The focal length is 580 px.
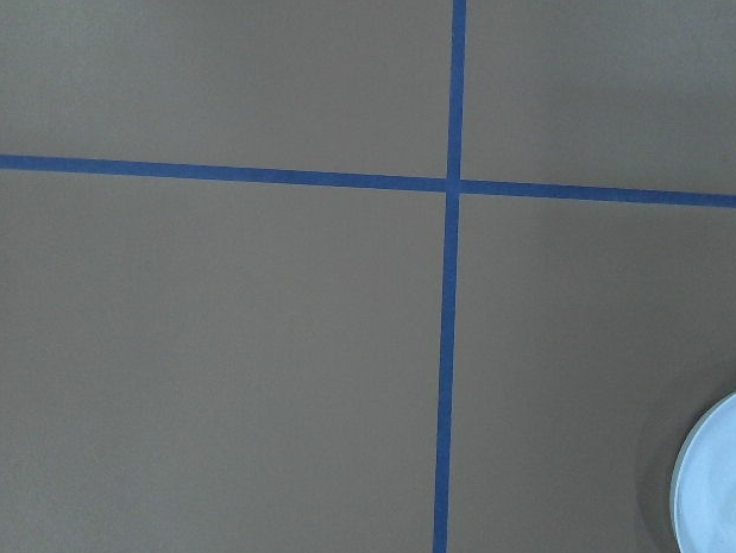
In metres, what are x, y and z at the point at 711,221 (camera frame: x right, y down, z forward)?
(0.255, -0.041, 0.411)

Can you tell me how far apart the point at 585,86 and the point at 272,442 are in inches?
13.48

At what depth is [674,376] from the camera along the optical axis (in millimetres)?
407

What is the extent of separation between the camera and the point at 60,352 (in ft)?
1.369

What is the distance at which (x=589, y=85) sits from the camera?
417mm

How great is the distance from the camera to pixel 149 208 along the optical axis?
41.9 centimetres

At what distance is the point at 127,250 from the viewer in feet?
1.372

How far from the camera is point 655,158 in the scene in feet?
1.359

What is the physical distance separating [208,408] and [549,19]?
0.372m

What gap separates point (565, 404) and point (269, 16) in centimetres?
35.1

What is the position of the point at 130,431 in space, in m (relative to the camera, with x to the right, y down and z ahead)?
(-0.162, 0.106, 0.414)

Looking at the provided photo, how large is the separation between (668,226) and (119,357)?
40.3 cm

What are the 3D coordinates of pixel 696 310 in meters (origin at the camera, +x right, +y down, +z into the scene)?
(0.241, 0.026, 0.408)

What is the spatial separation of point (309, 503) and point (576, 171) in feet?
0.996

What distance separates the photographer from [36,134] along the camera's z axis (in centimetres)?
42.2

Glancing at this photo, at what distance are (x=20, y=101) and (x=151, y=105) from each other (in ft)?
0.292

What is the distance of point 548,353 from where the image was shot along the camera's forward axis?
0.410 metres

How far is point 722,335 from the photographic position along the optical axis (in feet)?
1.334
